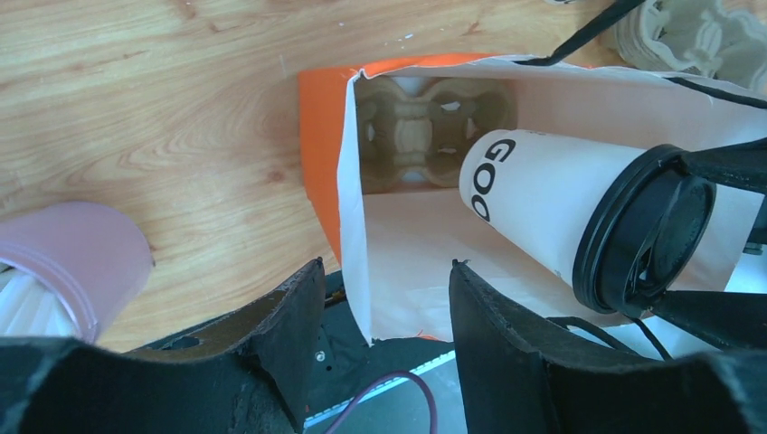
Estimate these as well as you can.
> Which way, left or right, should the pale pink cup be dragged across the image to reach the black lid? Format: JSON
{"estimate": "right"}
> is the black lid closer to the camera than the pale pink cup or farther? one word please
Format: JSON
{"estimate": "closer"}
